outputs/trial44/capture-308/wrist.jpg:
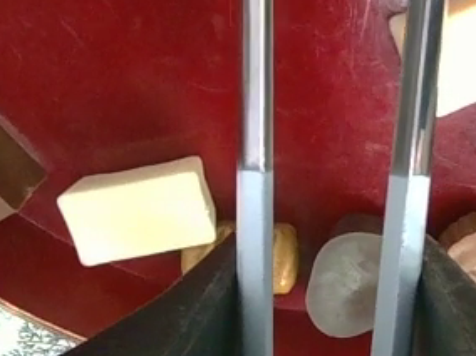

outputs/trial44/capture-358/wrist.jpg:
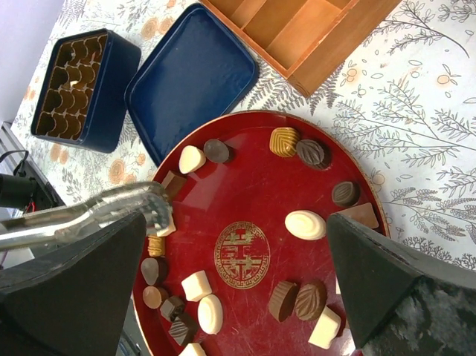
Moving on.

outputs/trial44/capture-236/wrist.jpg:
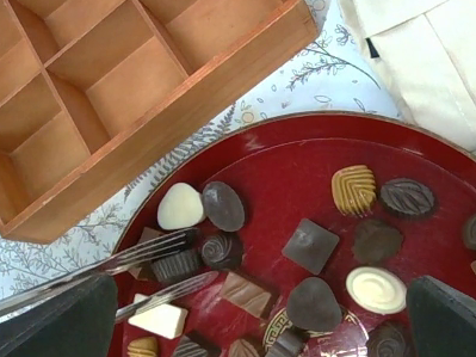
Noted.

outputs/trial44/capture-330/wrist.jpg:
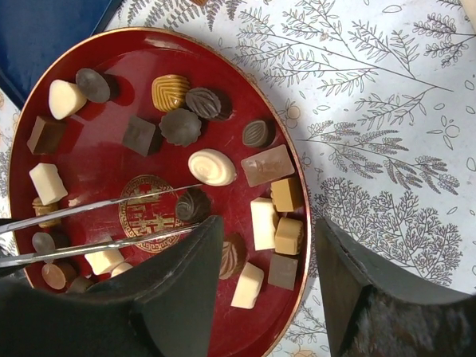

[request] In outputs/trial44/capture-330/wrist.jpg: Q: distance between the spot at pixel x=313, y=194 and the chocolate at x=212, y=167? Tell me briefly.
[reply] Around 8 centimeters, point to point.
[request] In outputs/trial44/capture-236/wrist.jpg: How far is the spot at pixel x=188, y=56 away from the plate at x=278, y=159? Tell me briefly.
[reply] I get 11 centimeters.
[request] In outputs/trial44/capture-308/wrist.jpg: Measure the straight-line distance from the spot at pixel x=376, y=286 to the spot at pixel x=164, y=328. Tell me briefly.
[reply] Around 11 centimeters.
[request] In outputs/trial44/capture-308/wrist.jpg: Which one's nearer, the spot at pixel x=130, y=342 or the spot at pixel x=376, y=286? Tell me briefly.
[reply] That's the spot at pixel x=130, y=342.
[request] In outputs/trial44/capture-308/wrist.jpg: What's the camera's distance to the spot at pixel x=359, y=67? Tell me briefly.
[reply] It's 19 centimeters away.
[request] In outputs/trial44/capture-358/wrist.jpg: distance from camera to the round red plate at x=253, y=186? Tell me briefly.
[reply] Somewhere near 35 centimeters.
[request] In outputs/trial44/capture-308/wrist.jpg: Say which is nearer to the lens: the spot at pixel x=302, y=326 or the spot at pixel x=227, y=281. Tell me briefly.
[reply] Looks like the spot at pixel x=227, y=281.
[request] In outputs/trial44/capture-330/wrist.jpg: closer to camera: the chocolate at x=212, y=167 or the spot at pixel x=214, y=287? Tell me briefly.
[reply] Should be the spot at pixel x=214, y=287.
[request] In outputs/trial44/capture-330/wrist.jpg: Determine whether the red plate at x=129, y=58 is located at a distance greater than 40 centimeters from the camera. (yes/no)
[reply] no
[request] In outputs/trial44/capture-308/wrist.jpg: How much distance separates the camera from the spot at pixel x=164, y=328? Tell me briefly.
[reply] Roughly 10 centimeters from the viewpoint.
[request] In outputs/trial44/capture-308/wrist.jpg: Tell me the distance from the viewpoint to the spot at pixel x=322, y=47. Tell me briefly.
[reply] Estimated at 18 centimeters.
